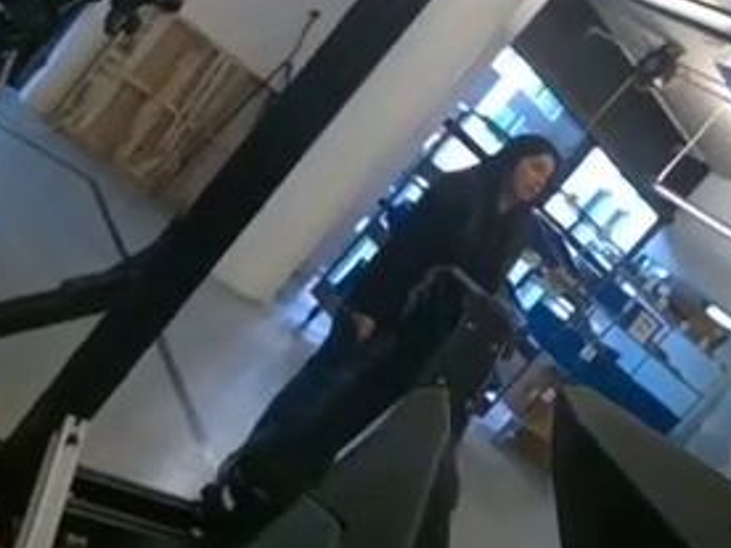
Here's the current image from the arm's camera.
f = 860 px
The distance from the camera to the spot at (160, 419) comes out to 319 cm.
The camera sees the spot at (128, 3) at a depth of 215 cm.
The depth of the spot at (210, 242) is 69 cm.
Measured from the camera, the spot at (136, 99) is 518 cm away.
